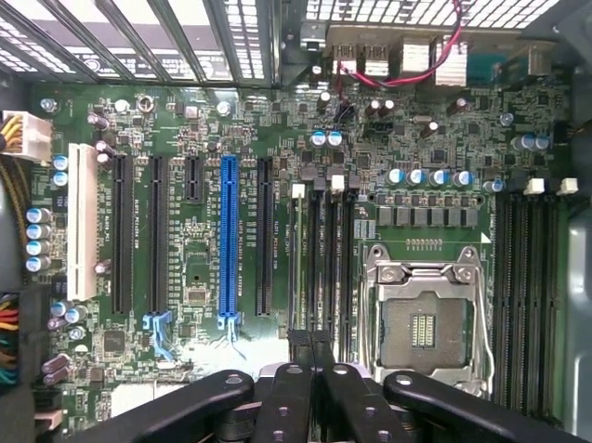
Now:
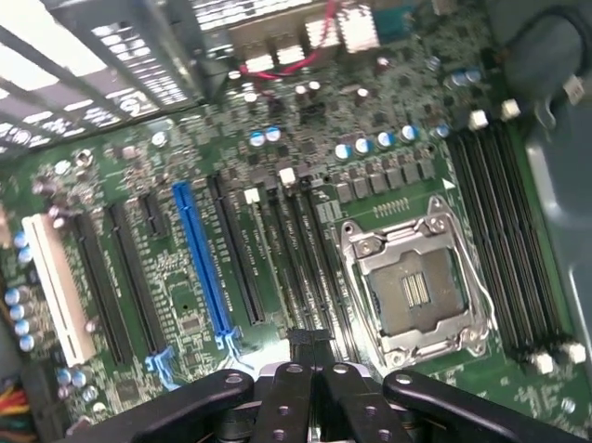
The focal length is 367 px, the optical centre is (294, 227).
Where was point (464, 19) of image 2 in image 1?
[548, 86]
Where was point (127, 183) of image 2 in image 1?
[179, 141]
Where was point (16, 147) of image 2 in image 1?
[85, 72]
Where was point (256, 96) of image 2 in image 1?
[330, 97]
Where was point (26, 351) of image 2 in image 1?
[30, 272]
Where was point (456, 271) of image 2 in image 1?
[468, 325]
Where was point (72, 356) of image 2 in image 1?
[73, 291]
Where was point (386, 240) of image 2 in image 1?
[410, 273]
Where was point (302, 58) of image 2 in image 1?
[386, 74]
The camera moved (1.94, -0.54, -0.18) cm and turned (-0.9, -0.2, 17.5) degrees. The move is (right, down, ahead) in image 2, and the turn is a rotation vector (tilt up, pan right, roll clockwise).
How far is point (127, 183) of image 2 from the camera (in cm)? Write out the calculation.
In image 1: (179, 141)
Lens distortion: small
Corrected for the turn = (179, 141) rotated by (0.9, 0.2, -17.5) degrees = (159, 174)
Shift in x = 159 - 127 = 32 px
Pixels from centre = 159 - 294 = -135 px
Depth = (focal length * move right - pixels from centre * move ahead) / shift = (367 * 1.94 - (-135) * (-0.18)) / 32 = (711.98 - 24.3) / 32 = 687.68 / 32 = 21.5 cm
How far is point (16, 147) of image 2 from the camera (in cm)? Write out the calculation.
In image 1: (85, 72)
Lens distortion: small
Corrected for the turn = (85, 72) rotated by (0.9, 0.2, -17.5) degrees = (48, 136)
Shift in x = 48 - 16 = 32 px
Pixels from centre = 48 - 294 = -246 px
Depth = (focal length * move right - pixels from centre * move ahead) / shift = (367 * 1.94 - (-246) * (-0.18)) / 32 = (711.98 - 44.28) / 32 = 667.7 / 32 = 20.9 cm
